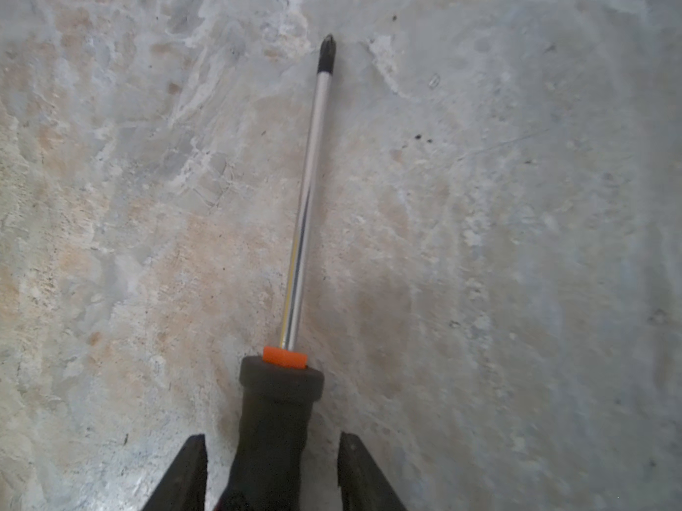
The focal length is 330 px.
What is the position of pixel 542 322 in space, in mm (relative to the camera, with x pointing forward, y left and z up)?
(116, -60, -19)

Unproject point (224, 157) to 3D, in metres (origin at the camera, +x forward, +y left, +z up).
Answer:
(0.117, 0.044, 0.034)

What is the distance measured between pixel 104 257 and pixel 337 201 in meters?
0.088

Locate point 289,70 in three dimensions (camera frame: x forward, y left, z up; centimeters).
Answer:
(12.3, 2.0, 6.5)

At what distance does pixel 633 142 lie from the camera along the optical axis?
126 millimetres

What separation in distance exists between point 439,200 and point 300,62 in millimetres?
69

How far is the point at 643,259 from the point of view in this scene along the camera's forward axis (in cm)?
12.1

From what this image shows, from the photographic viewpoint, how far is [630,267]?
120mm

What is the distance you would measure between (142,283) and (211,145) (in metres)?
0.054

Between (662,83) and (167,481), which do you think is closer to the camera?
(167,481)

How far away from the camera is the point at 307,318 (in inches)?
4.39

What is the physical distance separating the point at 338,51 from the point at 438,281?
0.085m

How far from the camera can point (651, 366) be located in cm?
11.7

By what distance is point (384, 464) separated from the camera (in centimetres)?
10.7

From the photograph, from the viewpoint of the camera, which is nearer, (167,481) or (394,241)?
(167,481)

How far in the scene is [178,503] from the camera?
0.202 feet

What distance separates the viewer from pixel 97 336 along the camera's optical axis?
0.345 ft

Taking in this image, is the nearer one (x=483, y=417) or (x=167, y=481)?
(x=167, y=481)

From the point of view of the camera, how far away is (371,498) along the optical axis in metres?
0.071

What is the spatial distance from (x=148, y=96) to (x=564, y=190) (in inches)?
5.91

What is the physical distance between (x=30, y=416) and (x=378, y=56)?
0.578ft
